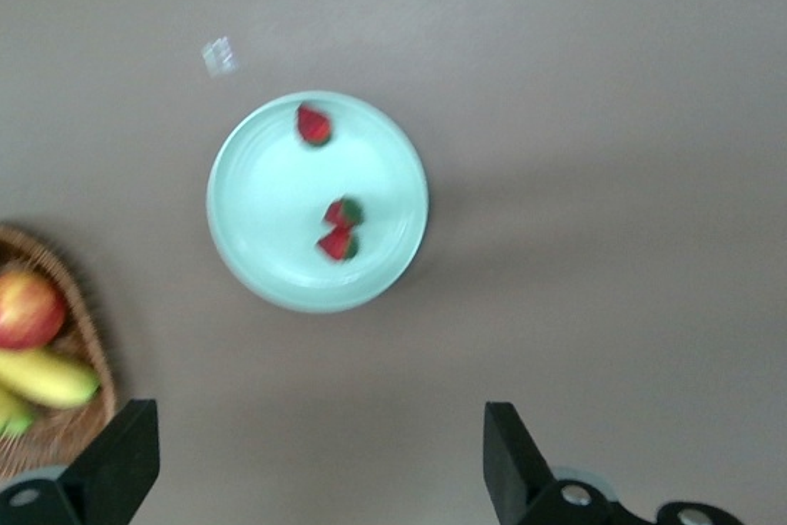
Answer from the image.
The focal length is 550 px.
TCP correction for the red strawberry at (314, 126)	Left: 0.029 m / up: 0.102 m
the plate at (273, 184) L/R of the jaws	Left
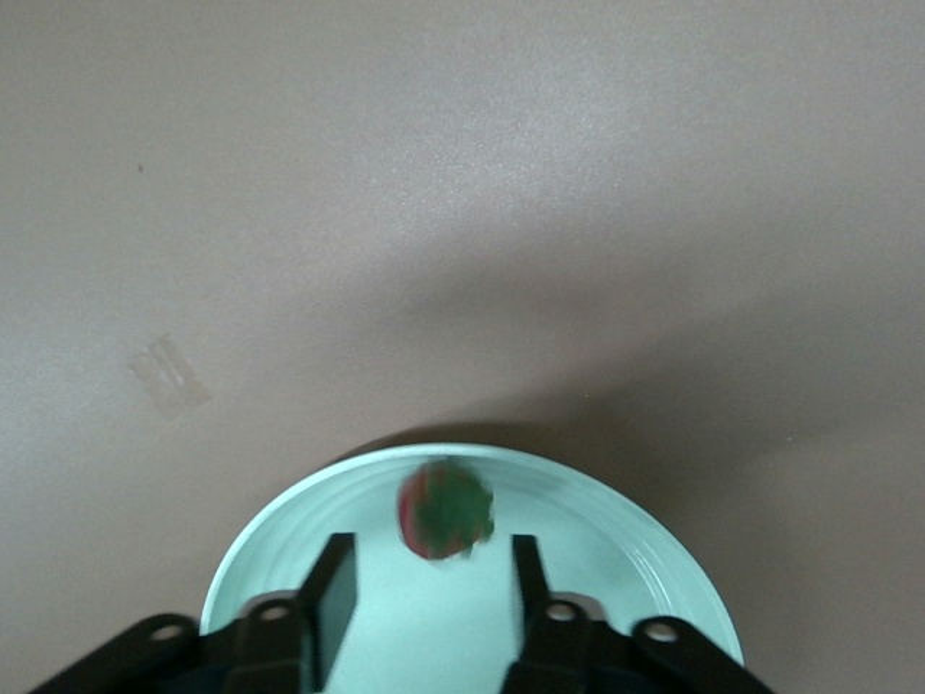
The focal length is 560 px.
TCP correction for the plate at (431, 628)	Left: 0.004 m / down: 0.049 m
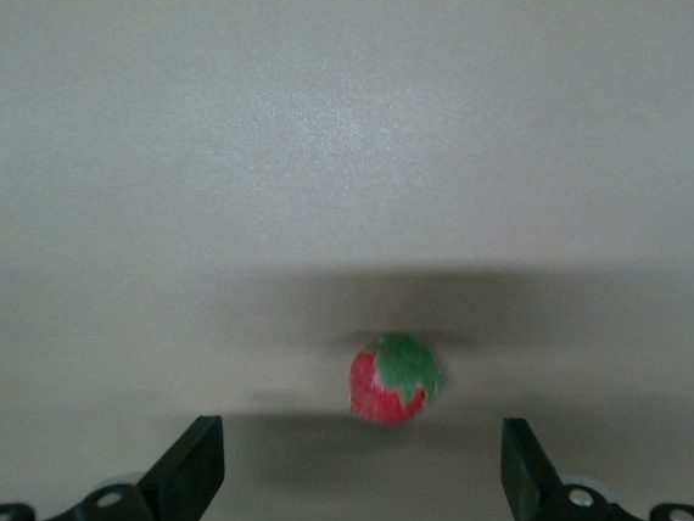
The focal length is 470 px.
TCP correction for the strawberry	Right: 0.011 m / up: 0.019 m
